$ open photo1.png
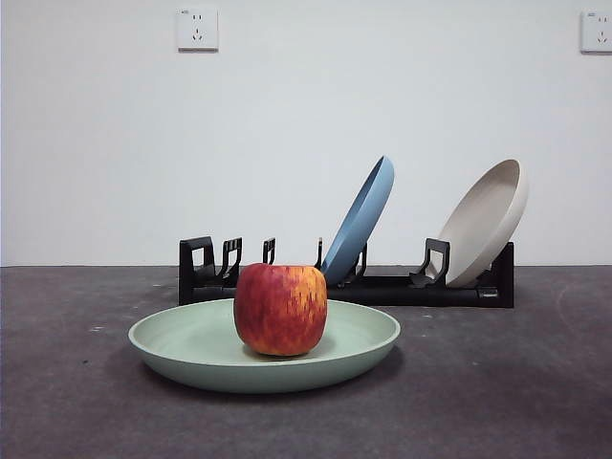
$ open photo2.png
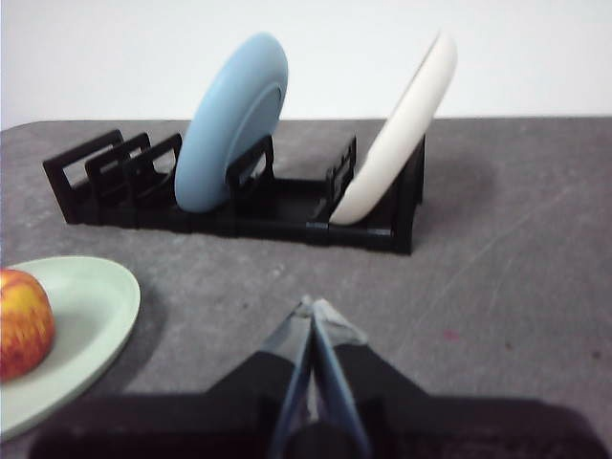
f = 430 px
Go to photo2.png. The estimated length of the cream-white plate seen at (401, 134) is 17 cm.
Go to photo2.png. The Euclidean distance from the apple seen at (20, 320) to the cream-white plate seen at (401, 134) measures 29 cm.
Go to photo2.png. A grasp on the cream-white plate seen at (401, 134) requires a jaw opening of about 3 cm.
